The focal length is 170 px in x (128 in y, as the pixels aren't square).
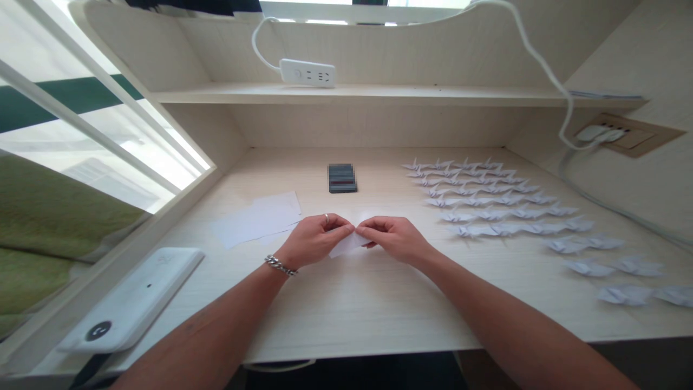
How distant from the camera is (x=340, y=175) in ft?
1.59

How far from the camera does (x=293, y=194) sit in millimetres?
424

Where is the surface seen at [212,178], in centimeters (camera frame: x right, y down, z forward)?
(-36.5, -6.1, 44.1)

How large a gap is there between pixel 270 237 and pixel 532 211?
0.56 metres

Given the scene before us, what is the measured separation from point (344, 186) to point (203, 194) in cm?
33.6

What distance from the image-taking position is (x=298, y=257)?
21.4cm

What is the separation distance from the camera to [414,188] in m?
0.44

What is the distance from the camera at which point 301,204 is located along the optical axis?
398 mm

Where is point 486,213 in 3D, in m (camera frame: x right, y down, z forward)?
(0.286, 0.050, 0.369)

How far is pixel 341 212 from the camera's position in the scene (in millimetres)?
372

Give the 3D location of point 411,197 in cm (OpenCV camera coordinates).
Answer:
(13.9, 0.6, 41.2)

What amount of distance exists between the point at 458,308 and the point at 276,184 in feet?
1.56

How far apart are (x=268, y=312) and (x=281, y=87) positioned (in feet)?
1.79

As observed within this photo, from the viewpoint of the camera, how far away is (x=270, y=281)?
20.0 cm

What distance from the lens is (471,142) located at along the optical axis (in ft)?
2.14

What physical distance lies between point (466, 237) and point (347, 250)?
237 millimetres

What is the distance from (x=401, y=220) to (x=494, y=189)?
1.134 ft

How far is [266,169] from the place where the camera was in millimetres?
535
